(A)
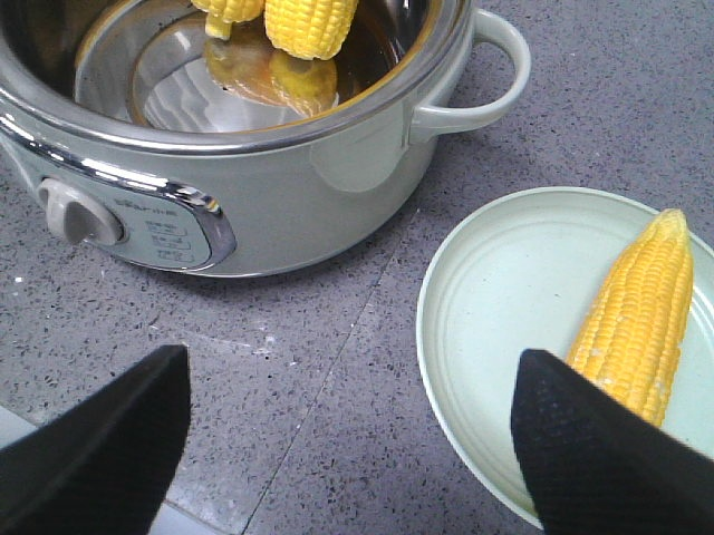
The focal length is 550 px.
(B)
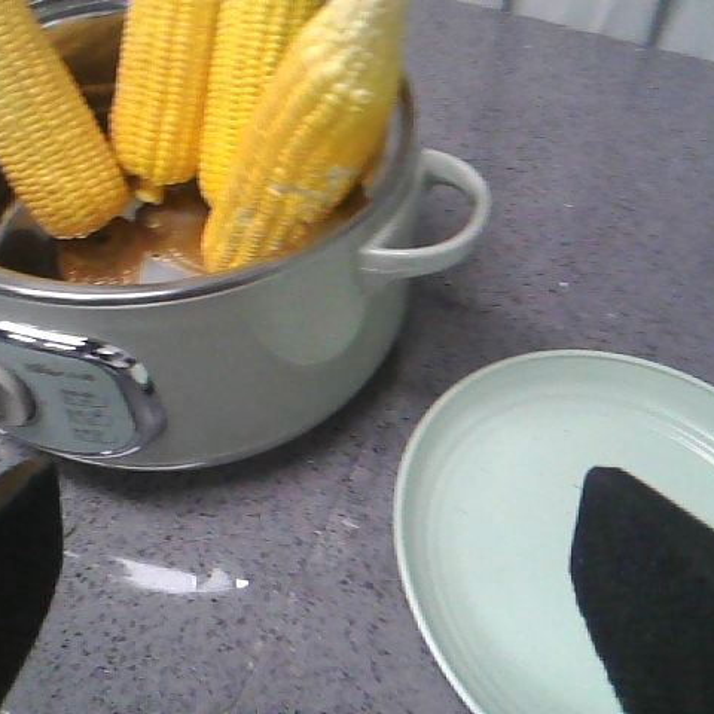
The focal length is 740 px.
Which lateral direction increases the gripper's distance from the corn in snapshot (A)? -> left
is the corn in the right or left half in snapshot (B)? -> left
